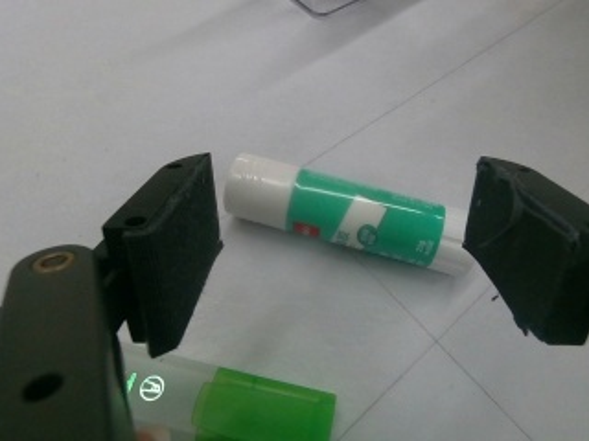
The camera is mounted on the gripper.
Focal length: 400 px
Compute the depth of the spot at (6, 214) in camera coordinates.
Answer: Approx. 170 mm.
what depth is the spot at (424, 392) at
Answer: Approx. 135 mm.
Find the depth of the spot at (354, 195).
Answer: Approx. 145 mm.
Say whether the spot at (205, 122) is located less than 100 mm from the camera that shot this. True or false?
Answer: False.
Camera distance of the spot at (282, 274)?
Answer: Approx. 157 mm.
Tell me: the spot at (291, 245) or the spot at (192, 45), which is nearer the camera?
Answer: The spot at (291, 245).
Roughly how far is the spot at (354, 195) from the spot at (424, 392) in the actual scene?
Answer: Approx. 73 mm.
